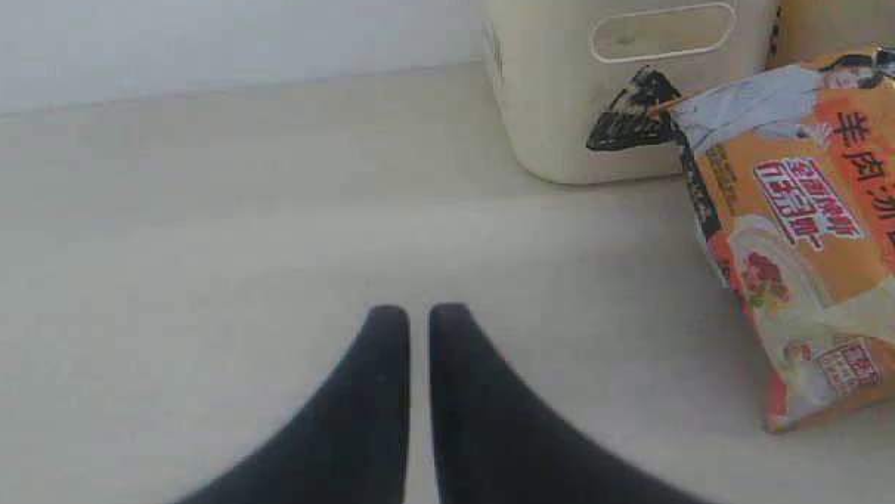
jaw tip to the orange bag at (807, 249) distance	22.4 centimeters.
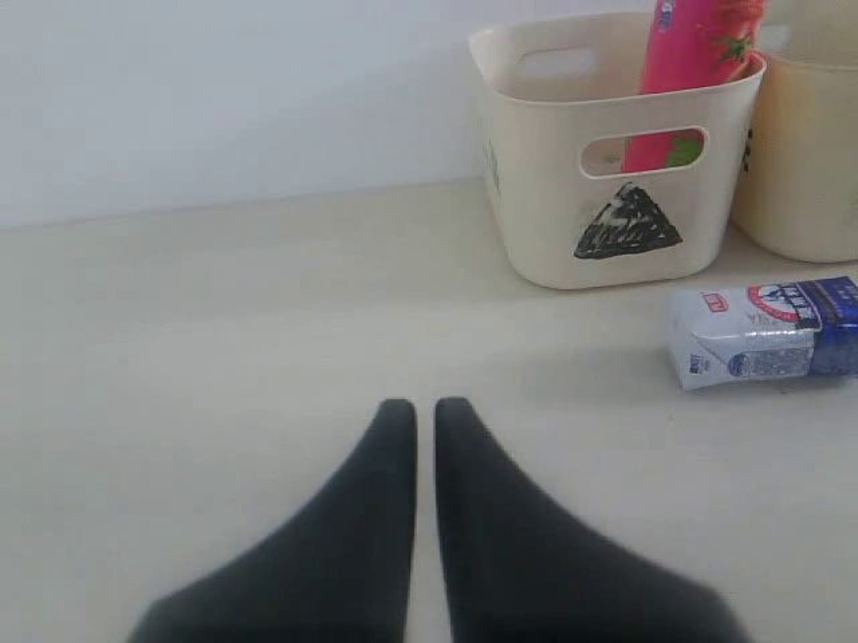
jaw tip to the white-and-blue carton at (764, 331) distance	29.2 centimeters.
